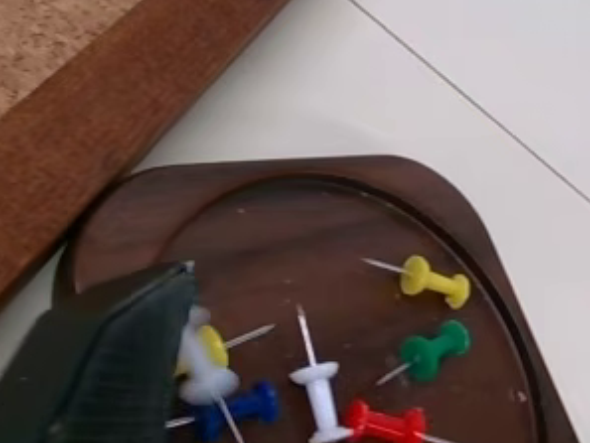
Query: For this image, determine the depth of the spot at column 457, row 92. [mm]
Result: about 211 millimeters
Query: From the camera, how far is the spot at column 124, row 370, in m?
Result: about 0.079 meters
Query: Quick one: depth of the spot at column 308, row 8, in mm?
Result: about 188 millimeters
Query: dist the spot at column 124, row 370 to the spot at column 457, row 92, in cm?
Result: about 15.4 centimeters
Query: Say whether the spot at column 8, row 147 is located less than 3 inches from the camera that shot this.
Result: no
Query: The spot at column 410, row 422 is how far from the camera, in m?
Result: about 0.144 meters
